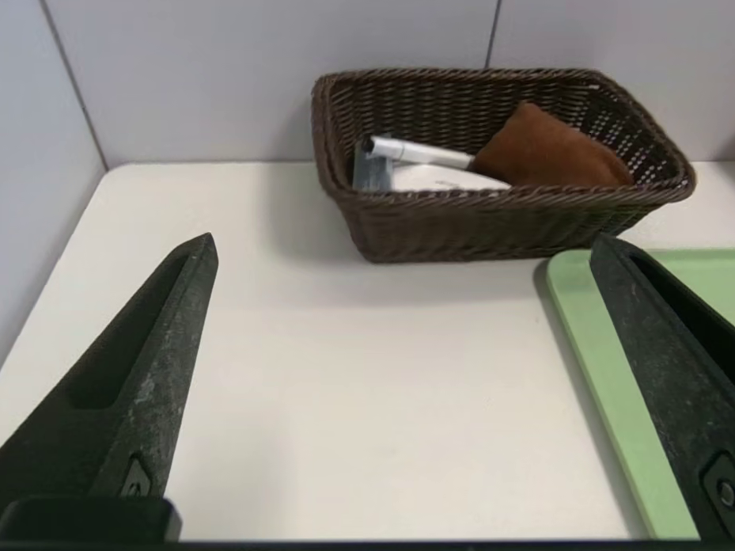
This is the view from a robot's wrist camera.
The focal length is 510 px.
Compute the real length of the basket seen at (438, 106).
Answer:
around 290 mm
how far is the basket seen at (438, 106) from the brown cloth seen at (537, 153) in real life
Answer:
around 110 mm
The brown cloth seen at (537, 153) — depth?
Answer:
around 456 mm
